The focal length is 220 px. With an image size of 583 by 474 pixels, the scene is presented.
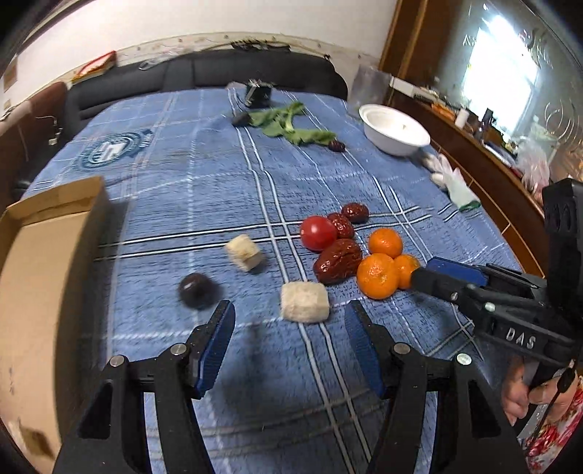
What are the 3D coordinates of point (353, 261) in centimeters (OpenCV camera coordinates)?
(5.0, 1.3, 17.2)

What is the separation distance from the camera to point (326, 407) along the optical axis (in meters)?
0.114

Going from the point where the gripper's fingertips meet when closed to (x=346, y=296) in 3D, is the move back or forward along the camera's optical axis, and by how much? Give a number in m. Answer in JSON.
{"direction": "forward", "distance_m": 0.040}

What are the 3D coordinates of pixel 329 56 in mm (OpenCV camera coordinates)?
(231, -1113, 956)

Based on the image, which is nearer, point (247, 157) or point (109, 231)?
point (109, 231)

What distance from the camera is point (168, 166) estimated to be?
0.237m

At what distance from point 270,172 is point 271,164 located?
0.021 meters

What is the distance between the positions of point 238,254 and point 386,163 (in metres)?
0.289

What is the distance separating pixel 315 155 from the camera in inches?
11.51

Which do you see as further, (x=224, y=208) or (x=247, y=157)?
(x=247, y=157)

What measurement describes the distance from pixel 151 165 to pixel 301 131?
22.7 cm

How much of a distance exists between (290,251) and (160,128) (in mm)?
333

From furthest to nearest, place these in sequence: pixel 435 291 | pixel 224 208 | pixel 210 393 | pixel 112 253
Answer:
pixel 224 208
pixel 112 253
pixel 435 291
pixel 210 393

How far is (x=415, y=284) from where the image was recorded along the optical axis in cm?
14.5

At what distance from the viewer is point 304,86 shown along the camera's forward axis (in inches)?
41.53

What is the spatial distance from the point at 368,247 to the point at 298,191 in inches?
3.66

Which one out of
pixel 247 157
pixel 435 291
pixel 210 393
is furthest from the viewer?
pixel 247 157

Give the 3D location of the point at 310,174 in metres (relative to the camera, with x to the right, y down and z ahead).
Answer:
(0.025, -0.087, 0.264)

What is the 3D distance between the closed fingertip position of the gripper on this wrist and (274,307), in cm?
2.9

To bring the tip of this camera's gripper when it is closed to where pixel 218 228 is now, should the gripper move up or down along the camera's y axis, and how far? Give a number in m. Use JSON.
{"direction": "up", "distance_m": 0.049}

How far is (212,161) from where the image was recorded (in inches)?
10.01

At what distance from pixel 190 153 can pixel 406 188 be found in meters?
0.306

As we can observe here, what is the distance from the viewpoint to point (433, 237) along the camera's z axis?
0.238 metres

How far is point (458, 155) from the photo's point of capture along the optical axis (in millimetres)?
582

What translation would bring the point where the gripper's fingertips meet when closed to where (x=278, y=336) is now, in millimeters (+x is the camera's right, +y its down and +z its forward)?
(-8, 26, 11)

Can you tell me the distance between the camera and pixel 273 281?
0.168 meters

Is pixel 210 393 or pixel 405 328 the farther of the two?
pixel 405 328
